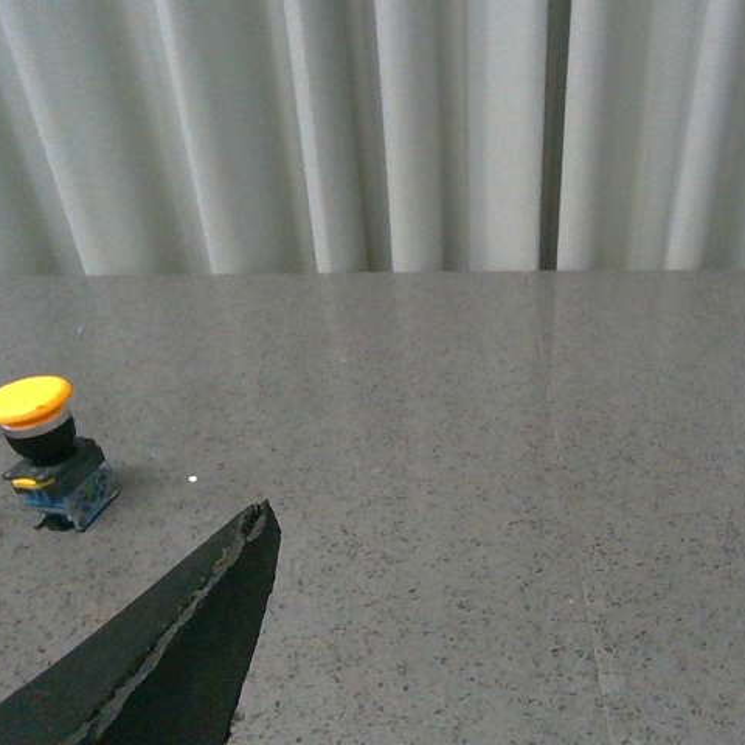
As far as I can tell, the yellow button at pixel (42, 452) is 12.0 in from the camera.
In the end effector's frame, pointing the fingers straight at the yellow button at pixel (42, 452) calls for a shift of 8.5 in left and 4.5 in down.
